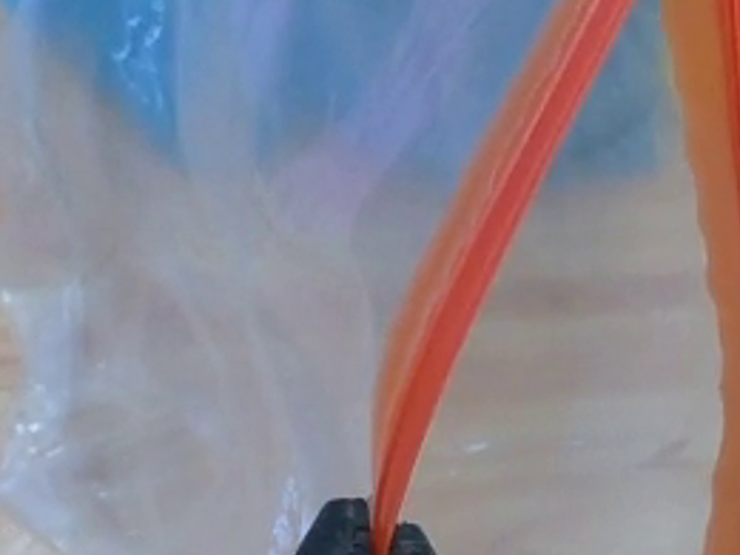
How far is point (280, 24) from where the picture was taken?
A: 405 mm
B: 241 mm
Answer: A: 405 mm
Between point (192, 120) and point (320, 209), how far is it?
A: 35 mm
B: 91 mm
C: 147 mm
D: 56 mm
Answer: D: 56 mm
At what distance from the camera does point (192, 120) appear?
A: 413 mm
B: 193 mm
C: 884 mm
D: 1891 mm
Answer: A: 413 mm
What's the distance between point (280, 24) and point (385, 132)?
A: 30 mm
B: 53 mm
Answer: B: 53 mm
What's the camera's distance to point (320, 209)?
A: 413 mm
B: 290 mm
Answer: A: 413 mm
What's the distance from my viewpoint to point (320, 351)?
A: 290 mm
B: 409 mm
C: 579 mm
Answer: B: 409 mm
Estimate the real-world distance between point (320, 351) and point (382, 38).
A: 60 mm
B: 113 mm
Answer: B: 113 mm
